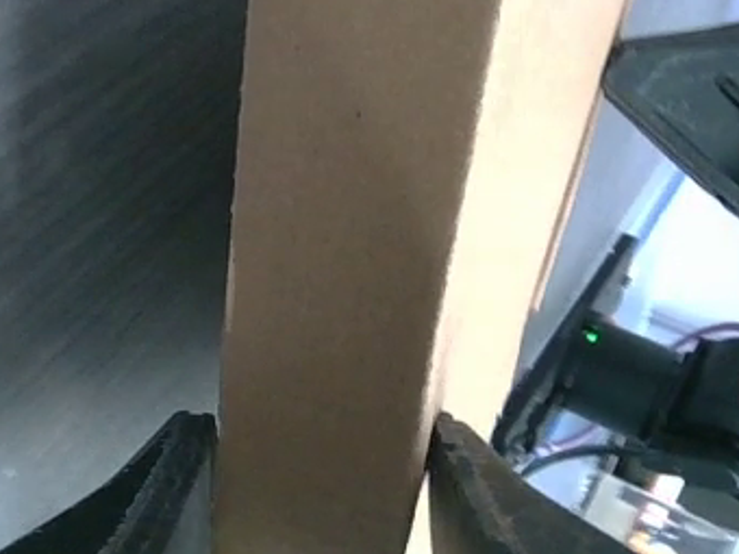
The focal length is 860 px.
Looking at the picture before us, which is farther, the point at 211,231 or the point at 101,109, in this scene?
the point at 211,231

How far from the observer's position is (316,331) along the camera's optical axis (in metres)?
0.112

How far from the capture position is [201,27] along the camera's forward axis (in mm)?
152

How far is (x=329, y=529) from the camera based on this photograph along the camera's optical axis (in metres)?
0.124

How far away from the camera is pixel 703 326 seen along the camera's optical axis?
85.0cm

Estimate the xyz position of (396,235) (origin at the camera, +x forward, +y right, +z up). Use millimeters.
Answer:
(103, 3, 5)

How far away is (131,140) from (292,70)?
2.21 inches

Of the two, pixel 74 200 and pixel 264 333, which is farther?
pixel 74 200

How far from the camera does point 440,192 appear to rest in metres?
0.099

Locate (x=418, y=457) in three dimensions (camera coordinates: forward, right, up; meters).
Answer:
(0.116, 0.007, -0.025)

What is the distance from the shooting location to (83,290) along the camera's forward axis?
0.491 feet

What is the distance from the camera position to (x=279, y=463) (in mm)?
123

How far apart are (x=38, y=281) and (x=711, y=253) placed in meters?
0.770

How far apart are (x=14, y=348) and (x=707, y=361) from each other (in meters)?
0.446

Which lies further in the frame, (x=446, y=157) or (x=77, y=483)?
(x=77, y=483)

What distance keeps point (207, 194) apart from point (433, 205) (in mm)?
82

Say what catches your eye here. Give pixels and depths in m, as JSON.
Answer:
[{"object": "box", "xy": [381, 274], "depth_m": 0.106}]

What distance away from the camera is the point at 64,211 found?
0.139m
